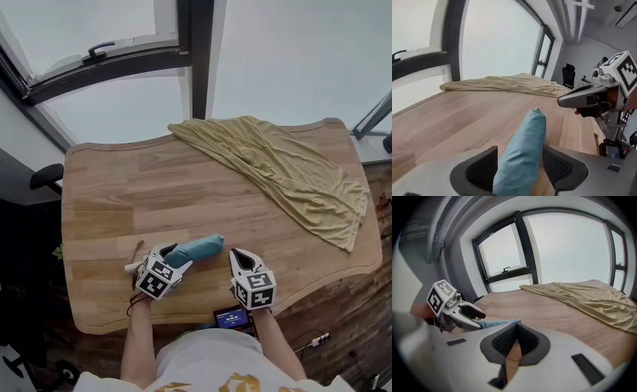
Question: Q: distance between the umbrella at [524, 146] and point [590, 118]?
Answer: ~41.3 centimeters

Question: How far is the umbrella at [524, 146] from me, looking through this camera?
Answer: ~11.5 centimeters

Question: Looking from the camera, how much further away is point [590, 118] than point [535, 141]?
Answer: ~17.3 centimeters

Question: Between point [497, 71] and point [581, 149], how far is it?
Answer: ~114.1 centimeters

